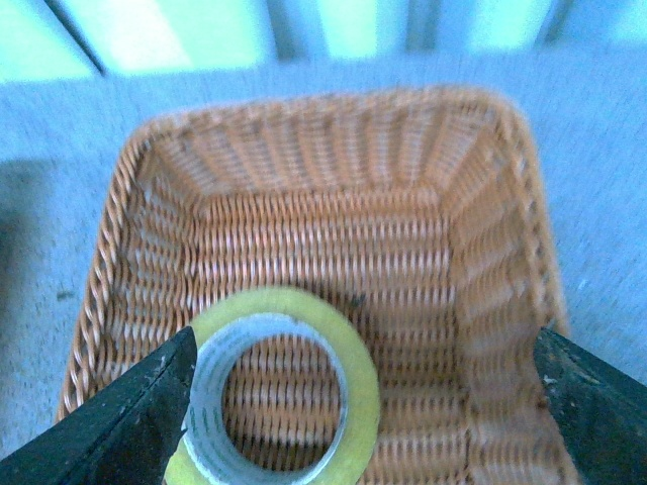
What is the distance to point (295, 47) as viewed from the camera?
1.183 ft

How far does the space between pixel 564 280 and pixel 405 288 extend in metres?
0.10

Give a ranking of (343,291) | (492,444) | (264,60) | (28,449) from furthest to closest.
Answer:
(264,60) > (343,291) > (492,444) > (28,449)

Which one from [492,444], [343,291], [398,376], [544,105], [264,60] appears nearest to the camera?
[492,444]

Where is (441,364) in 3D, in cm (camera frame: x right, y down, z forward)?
(6.8, 6.8, 23.3)

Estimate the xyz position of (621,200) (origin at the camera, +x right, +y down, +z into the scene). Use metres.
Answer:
(0.201, -0.032, 0.270)

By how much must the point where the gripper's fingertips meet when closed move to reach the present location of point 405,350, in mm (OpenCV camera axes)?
(41, 39, 138)

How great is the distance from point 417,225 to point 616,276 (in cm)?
12.7

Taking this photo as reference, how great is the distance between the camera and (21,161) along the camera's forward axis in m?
0.35

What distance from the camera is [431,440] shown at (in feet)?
0.71

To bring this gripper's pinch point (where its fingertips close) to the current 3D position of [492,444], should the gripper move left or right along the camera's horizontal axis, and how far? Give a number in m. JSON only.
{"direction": "right", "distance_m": 0.077}

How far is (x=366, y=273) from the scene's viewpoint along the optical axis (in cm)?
25.7

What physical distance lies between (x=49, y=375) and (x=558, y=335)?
1.007 ft

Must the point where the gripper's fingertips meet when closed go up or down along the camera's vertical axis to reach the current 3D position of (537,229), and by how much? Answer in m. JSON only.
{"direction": "up", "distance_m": 0.031}

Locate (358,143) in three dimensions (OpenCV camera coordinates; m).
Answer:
(0.022, -0.066, 0.258)

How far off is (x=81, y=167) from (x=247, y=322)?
23.7 cm

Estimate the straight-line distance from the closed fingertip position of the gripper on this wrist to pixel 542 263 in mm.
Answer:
136

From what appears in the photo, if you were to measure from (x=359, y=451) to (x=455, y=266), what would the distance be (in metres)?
0.13

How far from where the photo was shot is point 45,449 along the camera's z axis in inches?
2.55

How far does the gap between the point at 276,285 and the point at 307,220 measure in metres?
0.05

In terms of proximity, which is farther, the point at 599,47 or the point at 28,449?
the point at 599,47

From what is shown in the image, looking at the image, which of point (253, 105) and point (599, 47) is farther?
point (599, 47)

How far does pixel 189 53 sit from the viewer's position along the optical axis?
0.34 m

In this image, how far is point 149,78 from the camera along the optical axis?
369 mm

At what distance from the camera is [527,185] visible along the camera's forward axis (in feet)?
0.69

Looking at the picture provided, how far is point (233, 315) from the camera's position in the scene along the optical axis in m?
0.21
